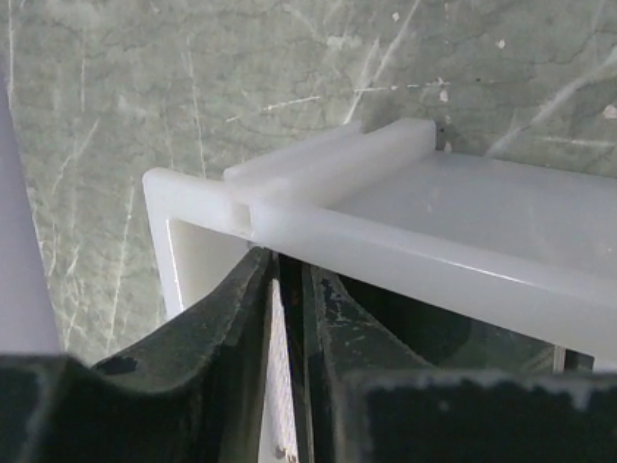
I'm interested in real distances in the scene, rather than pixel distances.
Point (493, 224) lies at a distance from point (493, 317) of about 2.9cm.
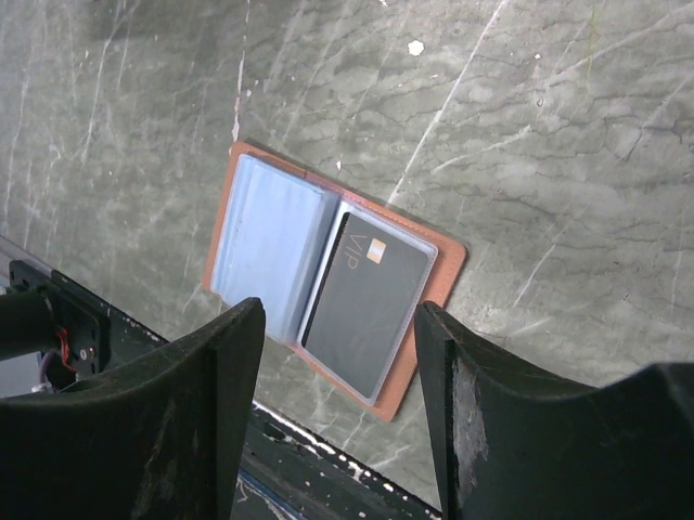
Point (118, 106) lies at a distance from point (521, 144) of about 31.5cm.
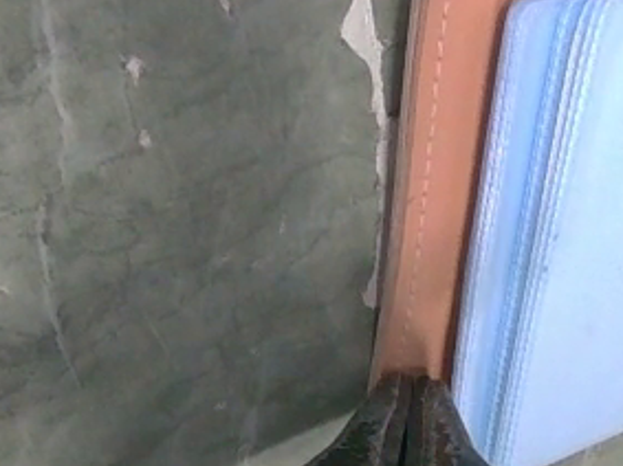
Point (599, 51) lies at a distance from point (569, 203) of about 2.5cm.
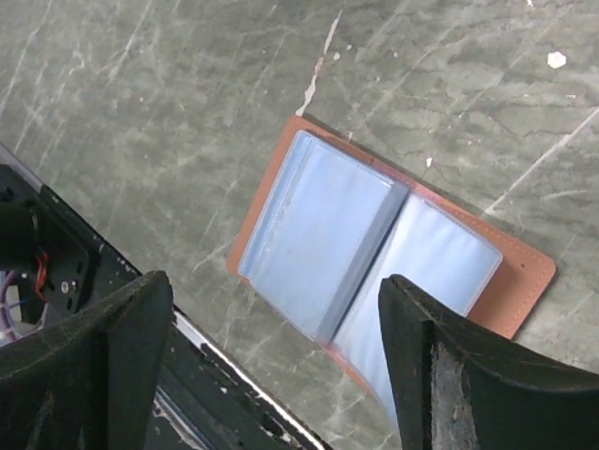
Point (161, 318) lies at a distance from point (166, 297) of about 1.0cm.
